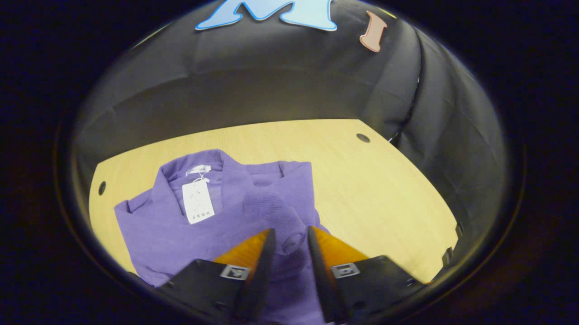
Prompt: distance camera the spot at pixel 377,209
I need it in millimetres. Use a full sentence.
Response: Looking through the camera, the spot at pixel 377,209 is about 234 millimetres away.

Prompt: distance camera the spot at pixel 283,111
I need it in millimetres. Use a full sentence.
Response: Looking through the camera, the spot at pixel 283,111 is about 401 millimetres away.

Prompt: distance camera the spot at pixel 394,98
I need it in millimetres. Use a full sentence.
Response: Looking through the camera, the spot at pixel 394,98 is about 438 millimetres away.

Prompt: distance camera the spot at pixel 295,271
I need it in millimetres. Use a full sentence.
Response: Looking through the camera, the spot at pixel 295,271 is about 118 millimetres away.

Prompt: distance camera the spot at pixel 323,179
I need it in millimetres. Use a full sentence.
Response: Looking through the camera, the spot at pixel 323,179 is about 274 millimetres away.

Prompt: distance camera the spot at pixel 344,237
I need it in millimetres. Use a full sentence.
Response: Looking through the camera, the spot at pixel 344,237 is about 192 millimetres away.

